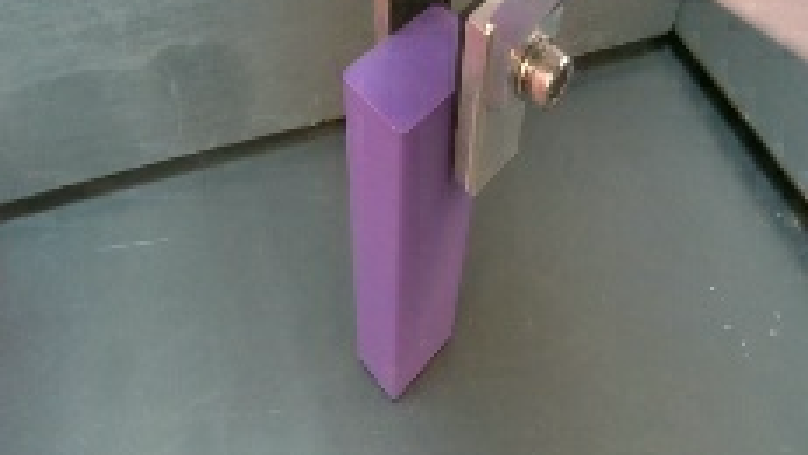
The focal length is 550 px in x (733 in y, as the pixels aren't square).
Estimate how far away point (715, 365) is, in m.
0.205
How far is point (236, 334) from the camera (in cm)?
21.2
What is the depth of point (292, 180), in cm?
25.2
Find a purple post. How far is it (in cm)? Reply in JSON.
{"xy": [407, 215], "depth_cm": 14.4}
